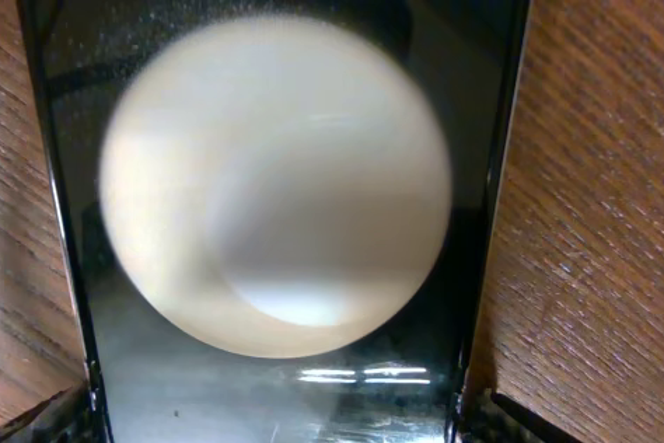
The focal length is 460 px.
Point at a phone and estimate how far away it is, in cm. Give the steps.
Pixel: (334, 419)
Opposite edges: (66, 252), (485, 252)
Span in the image = 485 - 66 = 419 px
Physical span ≈ 7.6 cm
Depth = focal length * physical span / span in the image = 460 * 7.6 / 419 = 8.3 cm
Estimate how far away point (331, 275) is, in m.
0.077
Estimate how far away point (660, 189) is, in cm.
8.1
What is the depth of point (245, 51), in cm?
6.6
